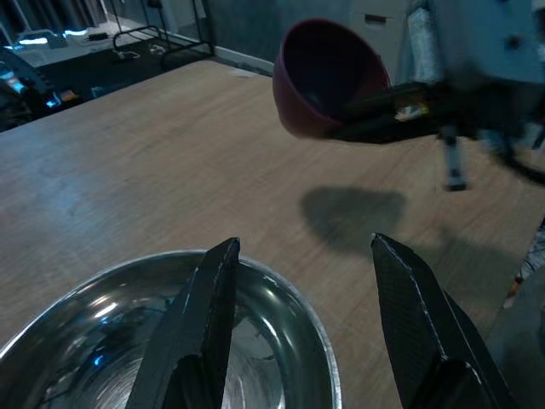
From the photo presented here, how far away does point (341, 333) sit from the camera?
0.837 ft

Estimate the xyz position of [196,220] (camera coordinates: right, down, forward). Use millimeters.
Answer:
(-82, 17, 352)

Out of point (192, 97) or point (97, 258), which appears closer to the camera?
point (97, 258)

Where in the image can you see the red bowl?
(327, 77)

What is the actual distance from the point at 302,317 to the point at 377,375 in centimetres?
8.2

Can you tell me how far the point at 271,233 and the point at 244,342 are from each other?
13.0 centimetres

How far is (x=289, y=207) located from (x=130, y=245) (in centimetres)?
16.1

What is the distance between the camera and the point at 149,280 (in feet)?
0.747

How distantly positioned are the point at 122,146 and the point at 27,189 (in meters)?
0.124

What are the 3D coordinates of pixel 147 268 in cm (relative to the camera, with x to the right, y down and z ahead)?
(-8.5, 4.3, 22.5)

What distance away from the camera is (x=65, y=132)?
0.513 meters

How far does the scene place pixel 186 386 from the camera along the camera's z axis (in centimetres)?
6.4

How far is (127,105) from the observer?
0.576 metres

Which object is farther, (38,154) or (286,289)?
(38,154)

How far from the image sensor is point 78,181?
415 millimetres

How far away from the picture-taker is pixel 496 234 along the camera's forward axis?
0.325m

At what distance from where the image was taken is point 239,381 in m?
0.219
